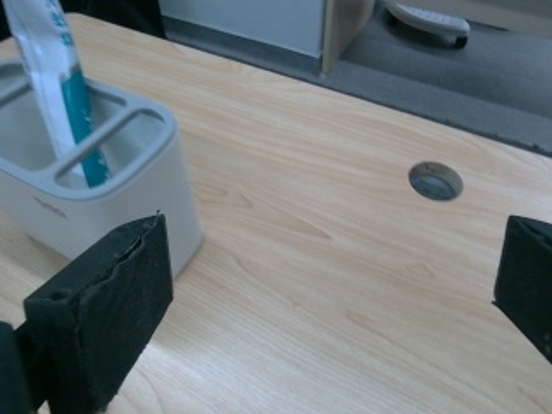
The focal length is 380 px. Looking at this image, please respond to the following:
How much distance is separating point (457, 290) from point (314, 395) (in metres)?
0.129

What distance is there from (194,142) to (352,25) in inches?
57.63

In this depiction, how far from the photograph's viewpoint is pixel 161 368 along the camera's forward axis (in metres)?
0.239

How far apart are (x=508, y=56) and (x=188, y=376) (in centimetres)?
188.8

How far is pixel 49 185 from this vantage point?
0.613ft

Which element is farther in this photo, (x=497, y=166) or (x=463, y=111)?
(x=463, y=111)

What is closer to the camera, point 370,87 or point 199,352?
point 199,352

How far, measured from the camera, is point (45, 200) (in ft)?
0.646

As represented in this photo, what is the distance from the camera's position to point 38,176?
0.190 meters

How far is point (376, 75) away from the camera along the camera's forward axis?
4.882 feet

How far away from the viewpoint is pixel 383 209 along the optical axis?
1.032 feet

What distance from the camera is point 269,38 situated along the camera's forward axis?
1524 mm

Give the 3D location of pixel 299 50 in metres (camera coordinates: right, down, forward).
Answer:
(0.096, -0.626, 1.497)

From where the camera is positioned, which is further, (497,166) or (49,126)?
(497,166)

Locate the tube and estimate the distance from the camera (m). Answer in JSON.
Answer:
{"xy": [52, 78], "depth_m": 0.226}

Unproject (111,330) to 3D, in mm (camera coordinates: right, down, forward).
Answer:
(-28, 21, 67)

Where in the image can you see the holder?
[99,185]

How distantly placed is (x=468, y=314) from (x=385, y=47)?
5.288 ft

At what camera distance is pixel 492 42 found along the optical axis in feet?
5.434
